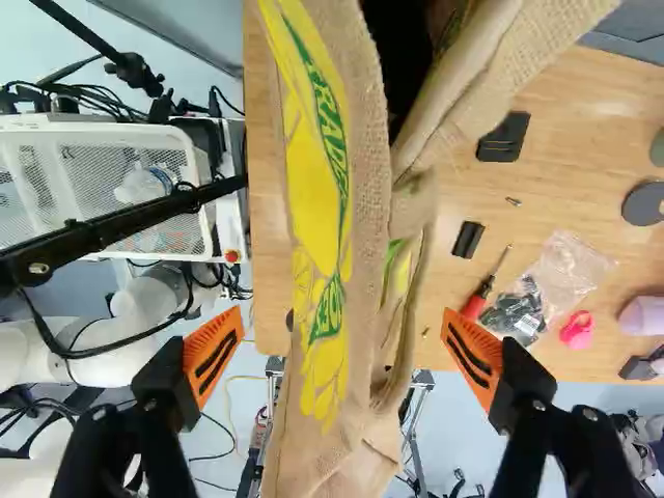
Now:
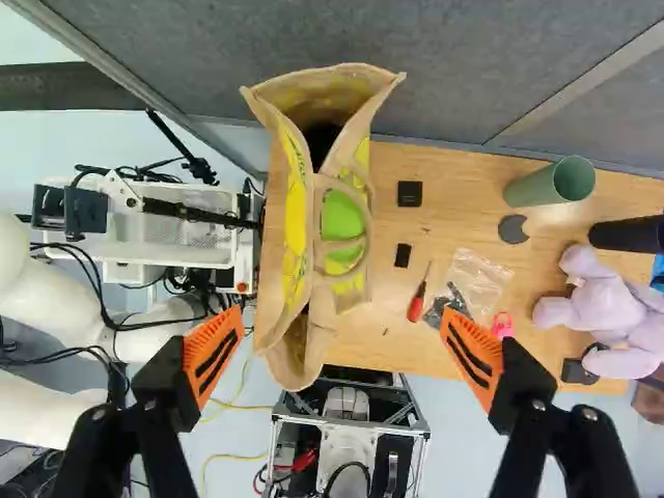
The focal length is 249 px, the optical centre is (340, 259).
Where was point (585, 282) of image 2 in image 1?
out of view
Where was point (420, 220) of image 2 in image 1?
[509, 184]
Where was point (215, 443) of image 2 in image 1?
[231, 370]
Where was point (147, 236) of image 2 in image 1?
[79, 194]
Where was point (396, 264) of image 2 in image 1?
[456, 251]
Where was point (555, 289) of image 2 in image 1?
[659, 284]
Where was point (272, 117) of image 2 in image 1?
out of view
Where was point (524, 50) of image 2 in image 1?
out of view
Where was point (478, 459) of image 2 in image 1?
hidden
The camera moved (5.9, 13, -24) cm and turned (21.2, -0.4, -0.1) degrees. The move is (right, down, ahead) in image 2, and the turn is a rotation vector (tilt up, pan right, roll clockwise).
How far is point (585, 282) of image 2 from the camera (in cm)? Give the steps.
In image 1: out of view, so can't triangulate
Estimated depth ≈ 57.1 cm
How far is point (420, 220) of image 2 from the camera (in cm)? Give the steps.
In image 1: (509, 184)
Lens distortion: small
Without the rotation = (509, 184) rotated by (-21.2, 0.4, 0.1) degrees = (505, 278)
Parallax in x = 505 − 420 = 85 px
Pixels from centre = 505 − 340 = 165 px
Depth = (focal length × move right − pixels from centre × move ahead) ÷ parallax = (249 × 5.9 − 165 × (-24)) ÷ 85 = (1469.1 − (-3960)) ÷ 85 = 5429.1 ÷ 85 = 63.9 cm
